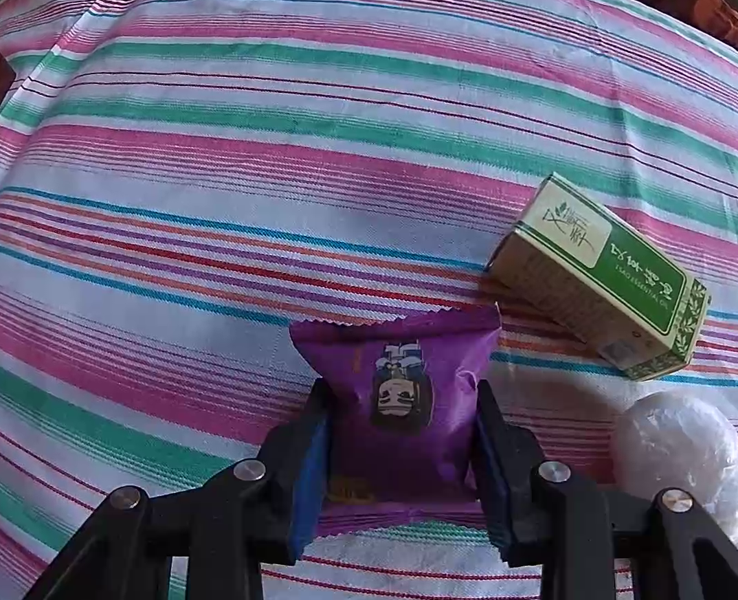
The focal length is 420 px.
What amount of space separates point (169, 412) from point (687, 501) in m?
0.14

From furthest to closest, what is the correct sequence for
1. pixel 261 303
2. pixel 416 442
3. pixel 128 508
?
1. pixel 261 303
2. pixel 416 442
3. pixel 128 508

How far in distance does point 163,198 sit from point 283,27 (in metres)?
0.11

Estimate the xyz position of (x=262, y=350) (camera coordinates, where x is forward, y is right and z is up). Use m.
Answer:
(0.131, -0.034, -0.016)

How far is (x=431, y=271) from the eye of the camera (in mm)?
141

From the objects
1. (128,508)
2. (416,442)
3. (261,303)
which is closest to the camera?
(128,508)

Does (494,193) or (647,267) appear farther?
(494,193)

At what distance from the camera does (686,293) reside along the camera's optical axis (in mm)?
107

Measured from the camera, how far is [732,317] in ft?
0.44

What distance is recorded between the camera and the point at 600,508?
0.06 metres

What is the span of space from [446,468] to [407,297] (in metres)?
0.06

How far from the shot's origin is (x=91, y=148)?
0.516 feet

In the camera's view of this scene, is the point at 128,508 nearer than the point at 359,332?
Yes

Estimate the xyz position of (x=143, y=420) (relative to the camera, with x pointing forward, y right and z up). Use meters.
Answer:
(0.121, -0.074, -0.040)

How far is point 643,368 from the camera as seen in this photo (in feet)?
0.38

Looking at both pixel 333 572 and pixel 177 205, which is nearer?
pixel 333 572

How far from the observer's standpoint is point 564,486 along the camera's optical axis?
0.07 m

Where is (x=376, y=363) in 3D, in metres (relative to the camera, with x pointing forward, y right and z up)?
(0.105, 0.002, -0.016)

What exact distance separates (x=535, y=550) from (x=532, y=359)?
0.250 ft

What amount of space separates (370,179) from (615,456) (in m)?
0.13

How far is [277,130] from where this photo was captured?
0.16 meters

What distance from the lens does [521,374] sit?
12.9 cm

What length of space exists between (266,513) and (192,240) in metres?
0.10
